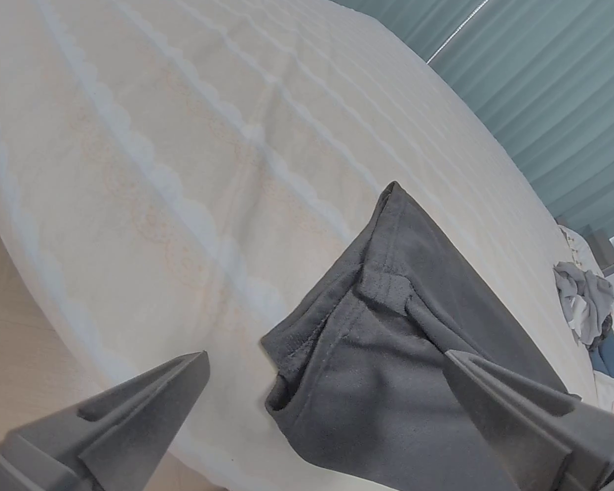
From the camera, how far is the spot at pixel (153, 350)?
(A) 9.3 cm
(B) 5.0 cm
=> (A) 9.3 cm
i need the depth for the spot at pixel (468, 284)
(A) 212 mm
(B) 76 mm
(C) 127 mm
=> (A) 212 mm
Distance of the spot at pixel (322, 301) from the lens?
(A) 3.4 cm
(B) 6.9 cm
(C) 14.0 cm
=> (C) 14.0 cm
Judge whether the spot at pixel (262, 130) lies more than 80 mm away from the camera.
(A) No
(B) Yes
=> (B) Yes
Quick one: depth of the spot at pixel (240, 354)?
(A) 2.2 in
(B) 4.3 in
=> (B) 4.3 in
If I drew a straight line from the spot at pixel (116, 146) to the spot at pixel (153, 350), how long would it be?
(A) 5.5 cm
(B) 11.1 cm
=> (B) 11.1 cm
